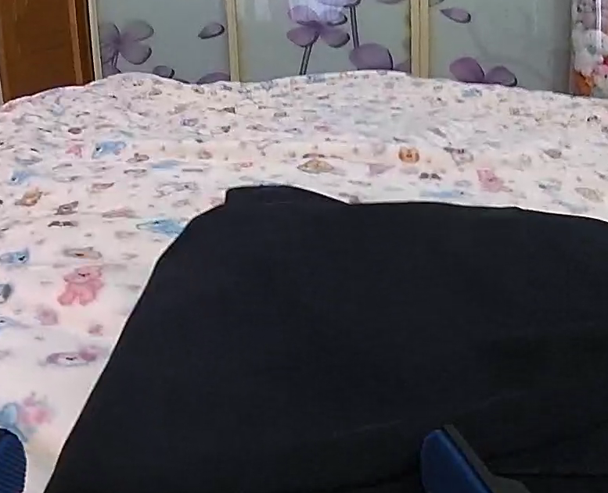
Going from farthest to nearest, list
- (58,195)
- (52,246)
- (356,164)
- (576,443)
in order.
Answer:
(356,164) > (58,195) > (52,246) > (576,443)

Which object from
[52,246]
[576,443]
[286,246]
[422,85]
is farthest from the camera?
[422,85]

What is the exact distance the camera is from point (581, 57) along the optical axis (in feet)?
5.729

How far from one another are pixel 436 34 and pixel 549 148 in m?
1.586

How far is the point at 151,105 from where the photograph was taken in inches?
35.01

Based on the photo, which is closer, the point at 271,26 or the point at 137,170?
the point at 137,170

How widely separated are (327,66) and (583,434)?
2207 mm

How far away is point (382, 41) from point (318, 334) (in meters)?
2.177

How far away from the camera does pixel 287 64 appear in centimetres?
215.2

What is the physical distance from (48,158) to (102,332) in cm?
43.7

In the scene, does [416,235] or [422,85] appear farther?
[422,85]

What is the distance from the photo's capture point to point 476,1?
6.380ft

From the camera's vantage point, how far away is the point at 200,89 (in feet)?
3.497

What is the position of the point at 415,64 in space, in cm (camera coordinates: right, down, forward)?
(53.5, -84.7, 209.1)

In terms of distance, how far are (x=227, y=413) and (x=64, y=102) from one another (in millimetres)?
959

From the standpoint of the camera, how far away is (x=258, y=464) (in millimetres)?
116

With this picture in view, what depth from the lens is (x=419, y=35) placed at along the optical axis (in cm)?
203.7

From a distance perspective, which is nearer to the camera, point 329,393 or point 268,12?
point 329,393

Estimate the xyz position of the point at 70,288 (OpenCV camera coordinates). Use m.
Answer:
(-0.144, 0.024, 0.273)

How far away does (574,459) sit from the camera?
0.114 meters

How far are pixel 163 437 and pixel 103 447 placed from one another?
18mm

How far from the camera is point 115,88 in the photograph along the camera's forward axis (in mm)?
1062

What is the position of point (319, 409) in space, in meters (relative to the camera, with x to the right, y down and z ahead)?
(0.005, 0.047, 0.134)
